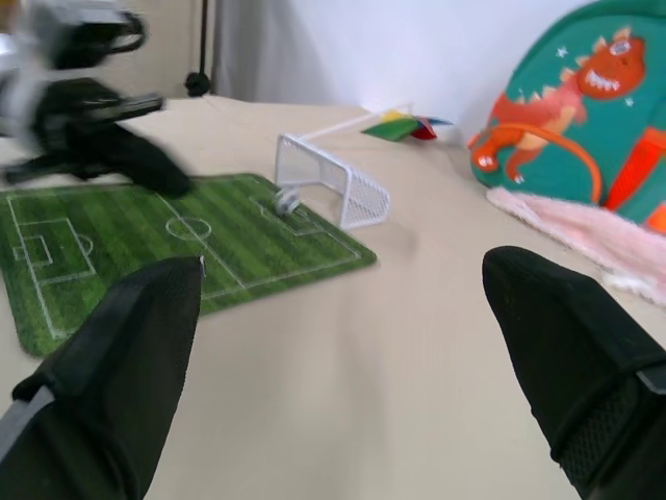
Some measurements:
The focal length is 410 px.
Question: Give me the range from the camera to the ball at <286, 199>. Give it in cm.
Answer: 36.7cm.

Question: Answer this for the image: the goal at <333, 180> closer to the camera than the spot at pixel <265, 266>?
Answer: No.

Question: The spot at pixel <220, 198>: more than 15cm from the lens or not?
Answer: Yes.

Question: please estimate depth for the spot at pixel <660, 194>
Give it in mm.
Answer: 421mm.

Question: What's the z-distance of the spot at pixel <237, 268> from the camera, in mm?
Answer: 272mm.

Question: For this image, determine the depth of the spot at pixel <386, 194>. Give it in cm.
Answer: 37.7cm.

